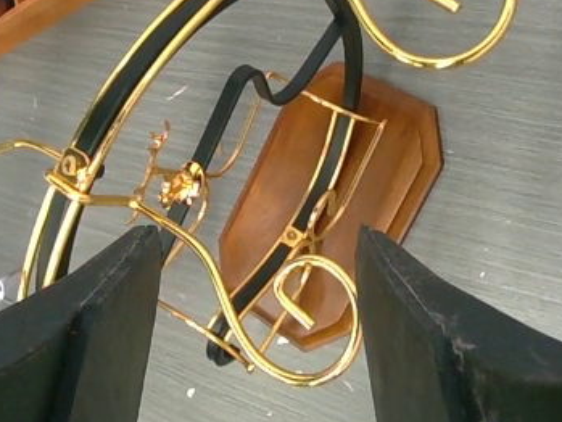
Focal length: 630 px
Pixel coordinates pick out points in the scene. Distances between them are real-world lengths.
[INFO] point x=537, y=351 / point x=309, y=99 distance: 0.438 m
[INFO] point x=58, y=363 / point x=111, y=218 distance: 0.554 m
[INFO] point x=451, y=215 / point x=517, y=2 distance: 0.160 m
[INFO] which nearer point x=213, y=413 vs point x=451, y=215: point x=451, y=215
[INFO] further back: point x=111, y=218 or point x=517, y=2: point x=111, y=218
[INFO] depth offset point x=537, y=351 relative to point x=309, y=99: -0.425 m
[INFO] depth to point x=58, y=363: 0.078 m
